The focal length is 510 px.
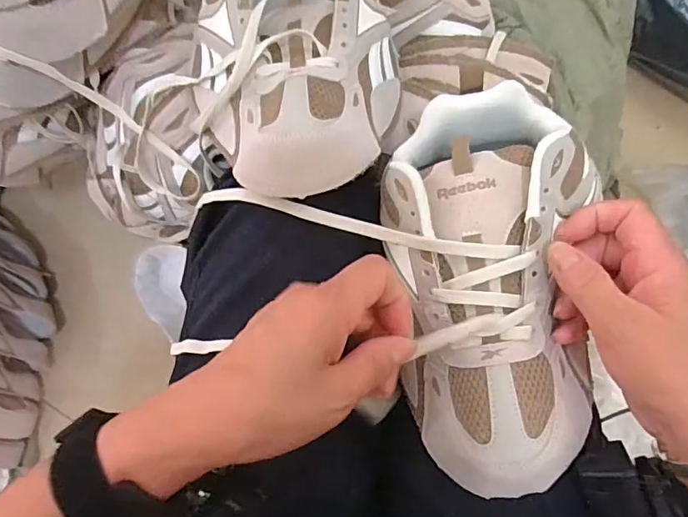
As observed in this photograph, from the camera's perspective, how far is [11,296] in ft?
2.238

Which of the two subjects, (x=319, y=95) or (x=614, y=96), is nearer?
(x=319, y=95)

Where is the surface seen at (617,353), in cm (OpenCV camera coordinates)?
(13.9, 4.9, 24.6)

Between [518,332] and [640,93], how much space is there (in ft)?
2.025

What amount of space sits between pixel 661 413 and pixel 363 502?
0.191m

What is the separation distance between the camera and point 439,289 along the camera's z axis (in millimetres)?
294

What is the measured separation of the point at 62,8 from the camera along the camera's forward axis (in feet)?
1.331

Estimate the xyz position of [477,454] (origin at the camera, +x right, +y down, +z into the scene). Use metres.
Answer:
(0.077, 0.112, 0.277)

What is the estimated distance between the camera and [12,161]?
1.738ft

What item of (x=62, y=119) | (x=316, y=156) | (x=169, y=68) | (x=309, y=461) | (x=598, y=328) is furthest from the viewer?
(x=62, y=119)

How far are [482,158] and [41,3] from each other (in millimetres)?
338

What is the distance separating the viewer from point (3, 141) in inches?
20.01

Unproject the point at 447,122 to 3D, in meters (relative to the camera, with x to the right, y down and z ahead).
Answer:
(0.069, -0.088, 0.335)

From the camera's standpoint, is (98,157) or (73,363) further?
(73,363)

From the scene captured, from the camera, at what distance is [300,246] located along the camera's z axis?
1.030ft

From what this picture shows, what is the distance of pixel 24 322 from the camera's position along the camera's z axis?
69.6cm

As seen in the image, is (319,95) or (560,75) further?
(560,75)

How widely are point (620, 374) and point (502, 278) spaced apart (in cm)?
8.0

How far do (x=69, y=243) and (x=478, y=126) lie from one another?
0.636 m

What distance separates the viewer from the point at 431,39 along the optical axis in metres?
0.443

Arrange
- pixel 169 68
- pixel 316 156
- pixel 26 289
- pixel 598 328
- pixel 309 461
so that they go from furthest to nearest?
pixel 26 289 > pixel 169 68 > pixel 309 461 > pixel 316 156 > pixel 598 328

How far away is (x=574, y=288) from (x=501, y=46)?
0.262m

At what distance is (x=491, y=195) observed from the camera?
0.970 ft
